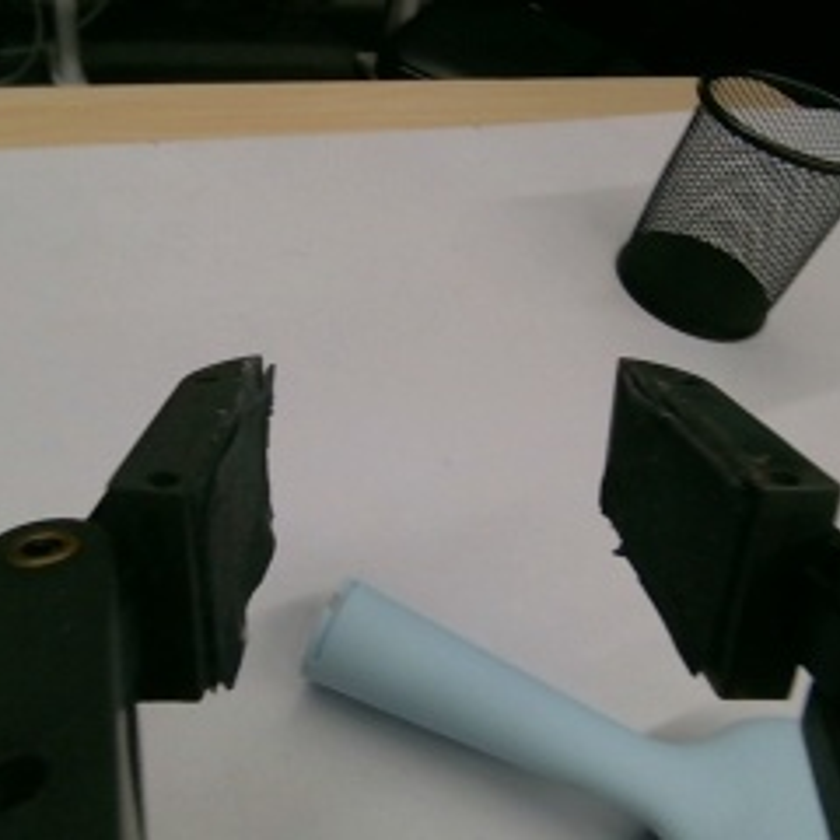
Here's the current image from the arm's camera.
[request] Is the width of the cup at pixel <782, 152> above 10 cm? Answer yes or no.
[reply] no
